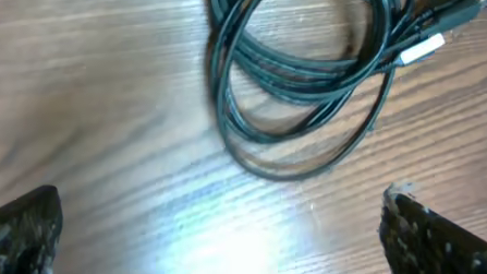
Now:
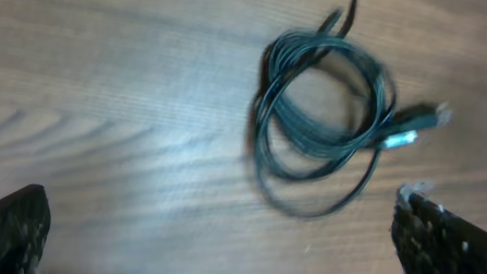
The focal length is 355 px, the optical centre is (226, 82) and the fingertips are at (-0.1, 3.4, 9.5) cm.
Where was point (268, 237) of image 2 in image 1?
[264, 206]
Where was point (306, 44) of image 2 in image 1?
out of view
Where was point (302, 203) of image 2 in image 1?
[297, 156]
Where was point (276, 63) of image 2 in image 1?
out of view
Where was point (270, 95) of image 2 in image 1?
[226, 38]
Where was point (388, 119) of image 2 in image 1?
[405, 20]
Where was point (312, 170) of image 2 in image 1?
[300, 121]
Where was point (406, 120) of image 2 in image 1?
[431, 19]
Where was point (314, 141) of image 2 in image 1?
[298, 91]
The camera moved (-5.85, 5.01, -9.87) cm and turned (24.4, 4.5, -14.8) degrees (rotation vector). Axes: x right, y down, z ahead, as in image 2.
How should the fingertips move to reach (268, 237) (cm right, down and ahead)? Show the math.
In image 1: (264, 206)
Lens distortion: small
With the camera's turn undone = (264, 206) rotated by (-24.4, -4.5, 14.8) degrees = (176, 422)
Shift in y = 422 - 237 = 185 px
Pixels from centre = 422 - 82 = 340 px
Depth = (focal length * move down - pixels from centre * move ahead) / shift = (355 * 5.01 - 340 * (-9.87)) / 185 = (1778.55 - (-3355.8)) / 185 = 5134.35 / 185 = 27.8 cm
Right of the camera = (x - centre x) * depth / focal length = (268 - 226) * 27.8 / 355 = 3.3 cm
Down from the camera = (y - centre y) * depth / focal length = (237 - 82) * 27.8 / 355 = 12.1 cm
From the fingertips = (right, down, depth) - fingertips = (3.3, 12.1, 27.8) - (-0.1, 3.4, 9.5) = (3.4, 8.7, 18.3) cm
Between the fingers? no
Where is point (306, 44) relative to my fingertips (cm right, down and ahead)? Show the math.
In image 1: out of view, so can't triangulate
Depth ~ 30.0 cm
Right of the camera = (x - centre x) * depth / focal length = (306 - 226) * 30.0 / 355 = 6.8 cm
Down from the camera = (y - centre y) * depth / focal length = (44 - 82) * 30.0 / 355 = -3.2 cm
From the fingertips = (right, down, depth) - fingertips = (6.8, -3.2, 30.0) - (-0.1, 3.4, 9.5) = (6.9, -6.6, 20.5) cm
Between the fingers? no
